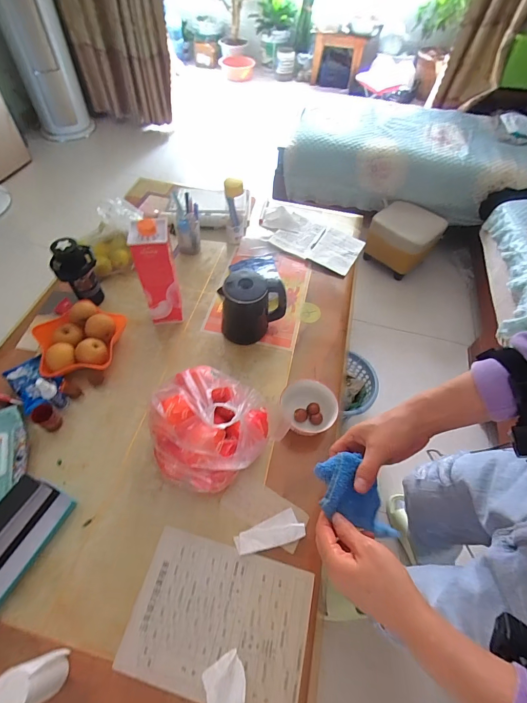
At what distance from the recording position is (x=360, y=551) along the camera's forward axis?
337 mm

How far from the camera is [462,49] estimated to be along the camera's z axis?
1905 mm

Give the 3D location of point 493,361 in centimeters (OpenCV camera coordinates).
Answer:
(26.1, 1.0, 39.6)

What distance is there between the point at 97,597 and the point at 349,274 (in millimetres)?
1039

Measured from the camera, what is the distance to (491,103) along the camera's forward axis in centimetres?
194.6

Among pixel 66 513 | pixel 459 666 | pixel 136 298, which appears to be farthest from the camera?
pixel 136 298

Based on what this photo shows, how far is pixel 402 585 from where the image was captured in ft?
1.028

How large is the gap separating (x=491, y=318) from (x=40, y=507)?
1.887 meters

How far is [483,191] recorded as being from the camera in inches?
66.66

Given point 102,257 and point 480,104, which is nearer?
point 102,257

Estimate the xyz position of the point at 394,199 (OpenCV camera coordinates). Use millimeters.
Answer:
(713, -833, 1837)

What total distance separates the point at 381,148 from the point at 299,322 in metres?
1.322

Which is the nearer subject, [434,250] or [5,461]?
[5,461]

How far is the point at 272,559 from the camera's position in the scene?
0.668 meters

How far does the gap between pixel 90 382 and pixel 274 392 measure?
18.21 inches

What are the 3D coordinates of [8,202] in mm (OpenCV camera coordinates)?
(-1631, -956, 2069)

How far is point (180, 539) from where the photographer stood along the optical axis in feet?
2.202

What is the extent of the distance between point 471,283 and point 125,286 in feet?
5.812

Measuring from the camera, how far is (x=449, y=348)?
5.390 ft

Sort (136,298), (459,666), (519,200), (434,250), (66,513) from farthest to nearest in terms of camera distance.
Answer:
(434,250), (519,200), (136,298), (66,513), (459,666)

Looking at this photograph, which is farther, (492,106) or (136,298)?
(492,106)

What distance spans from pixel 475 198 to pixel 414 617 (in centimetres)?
197.3

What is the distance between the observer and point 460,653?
0.279 metres
